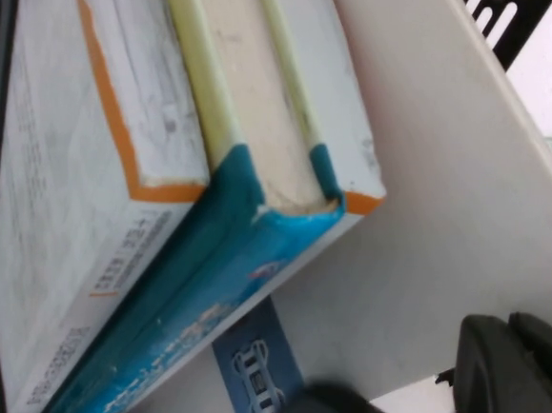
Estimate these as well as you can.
In three-dimensional space, how far apart are the spot at (382,108) and the spot at (480,127)?
[a] 1.3 cm
[b] 2.5 cm

[b]

In three-dimensional space, how far apart are the spot at (89,392) and the spot at (462,180)?
[a] 12.4 cm
[b] 25.8 cm
[c] 53.5 cm
[d] 6.0 cm

[a]

In three-dimensional space, how far apart are the spot at (535,380) and the spot at (364,60)?
[a] 17.2 cm
[b] 8.2 cm
[c] 1.9 cm
[d] 3.9 cm

[b]

Is the spot at (462,180) less than 7 cm out from the lens?
[a] Yes
[b] No

[b]

What's the camera depth reading for the spot at (89,392)?
[a] 6.8 cm
[b] 10.9 cm
[c] 17.4 cm
[d] 4.3 cm

[c]

Distance of the spot at (439,89) from the lens?
[a] 8.9 cm
[b] 24.8 cm
[c] 12.6 cm
[d] 17.6 cm

[c]

Between the spot at (480,127) and the spot at (535,380), which is at greater depth?
[a] the spot at (480,127)
[b] the spot at (535,380)

[a]

